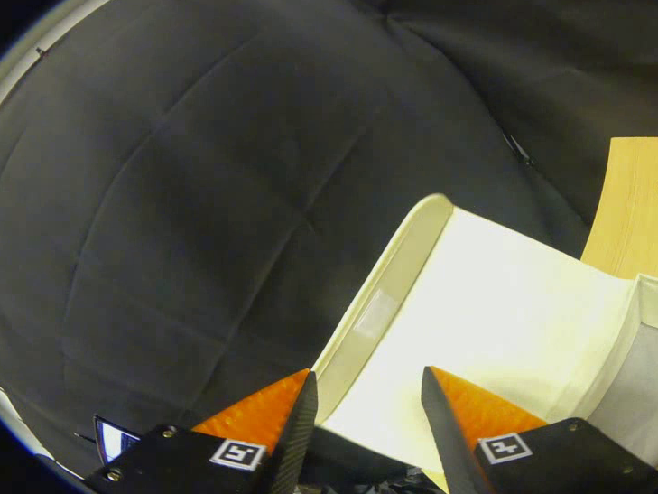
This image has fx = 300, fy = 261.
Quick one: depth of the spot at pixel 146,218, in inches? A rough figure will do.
22 in

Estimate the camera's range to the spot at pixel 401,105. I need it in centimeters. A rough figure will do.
63 cm

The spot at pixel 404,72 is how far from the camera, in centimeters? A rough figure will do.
59 cm

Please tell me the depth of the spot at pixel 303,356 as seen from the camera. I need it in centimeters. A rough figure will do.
69 cm

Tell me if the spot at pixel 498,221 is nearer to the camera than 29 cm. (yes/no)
No

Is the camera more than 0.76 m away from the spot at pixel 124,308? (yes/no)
No

